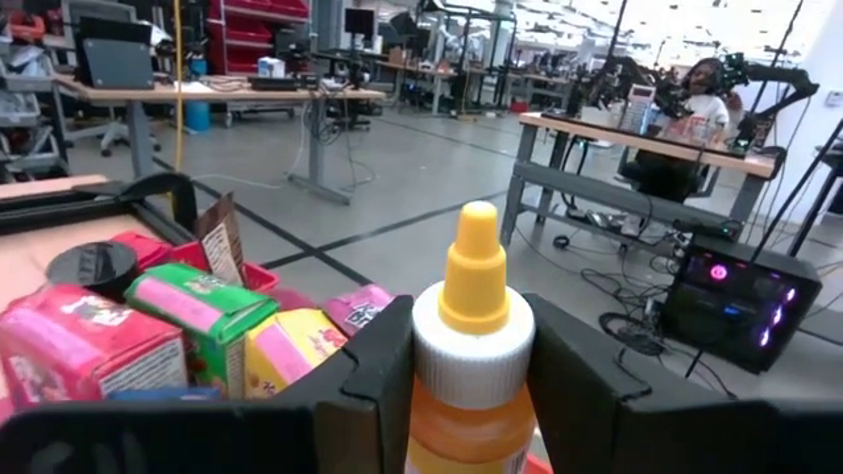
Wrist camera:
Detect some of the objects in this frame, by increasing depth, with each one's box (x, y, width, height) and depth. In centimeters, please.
black monitor: [390, 12, 29, 26], 405.6 cm
black monitor: [408, 28, 24, 29], 417.9 cm

